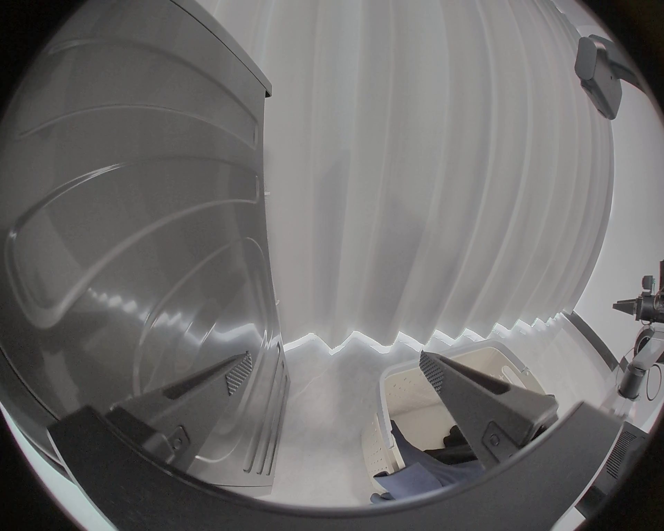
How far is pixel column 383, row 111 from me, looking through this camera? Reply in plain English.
15.4 inches, roughly.
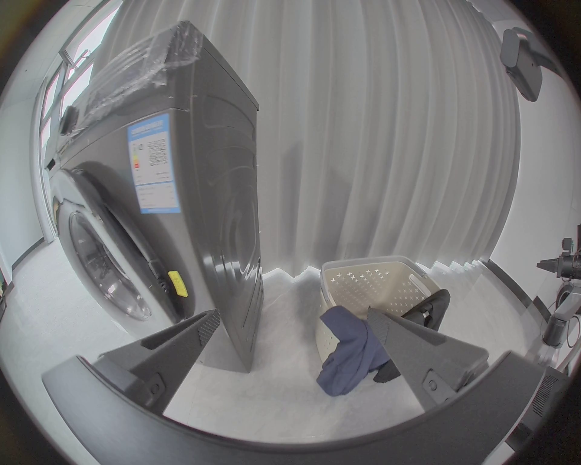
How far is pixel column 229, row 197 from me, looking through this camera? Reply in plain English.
11.2 inches, roughly.
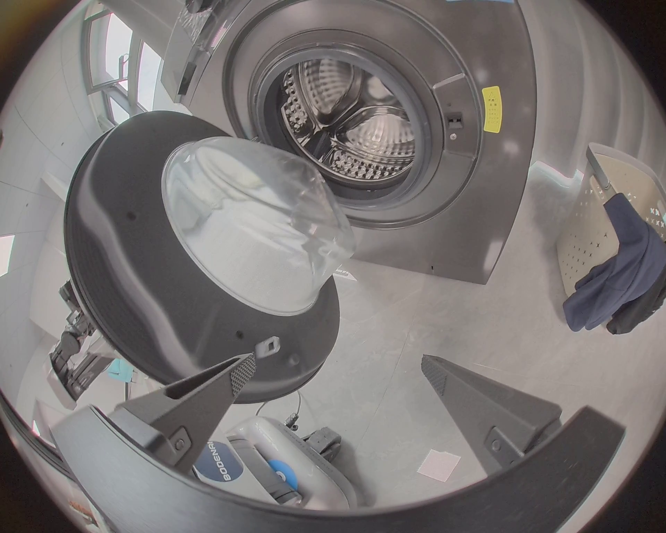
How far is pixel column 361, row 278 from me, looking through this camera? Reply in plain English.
26.7 inches, roughly.
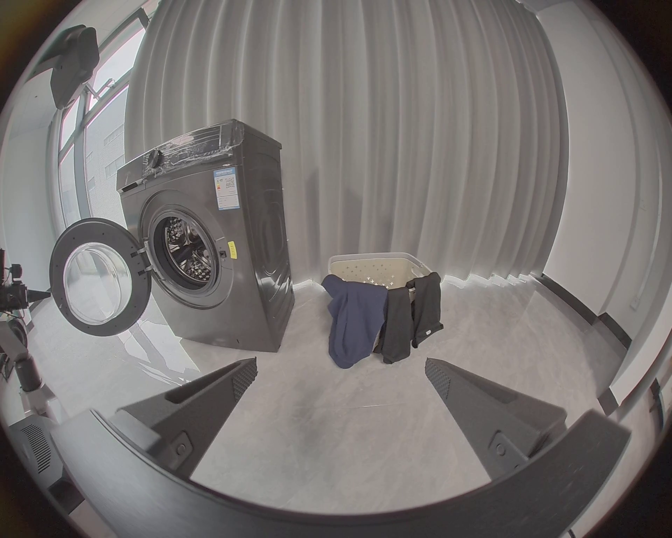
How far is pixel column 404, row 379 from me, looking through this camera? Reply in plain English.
24.1 inches, roughly.
